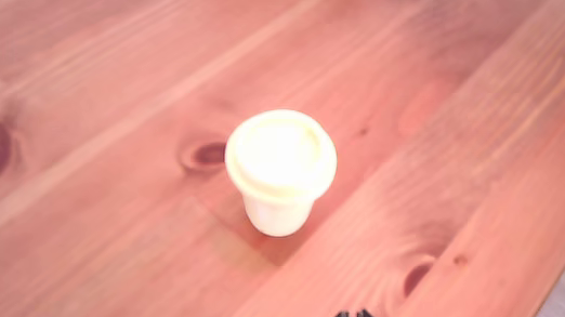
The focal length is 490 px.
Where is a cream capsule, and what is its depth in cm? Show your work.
Location: (280, 169)
Opposite edges: (239, 191), (334, 145)
Span in pixels = √((334 − 239)² + (191 − 145)²) = 106 px
Actual span ≈ 3.6 cm
Depth = focal length × actual span ÷ span in pixels = 490 × 3.6 ÷ 106 = 16.6 cm
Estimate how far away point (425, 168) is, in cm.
22.0
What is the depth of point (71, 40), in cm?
22.3
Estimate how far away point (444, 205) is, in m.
0.212
